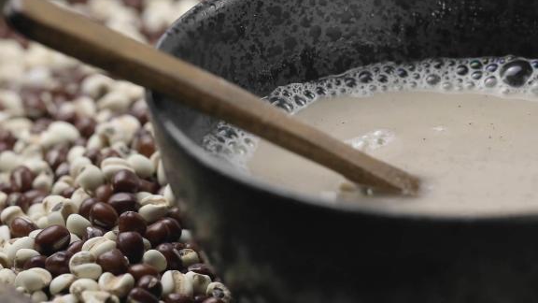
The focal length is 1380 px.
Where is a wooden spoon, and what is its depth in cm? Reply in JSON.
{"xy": [195, 89], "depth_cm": 33.5}
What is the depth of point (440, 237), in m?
0.295
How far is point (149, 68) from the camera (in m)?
0.334
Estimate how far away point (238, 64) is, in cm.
40.1
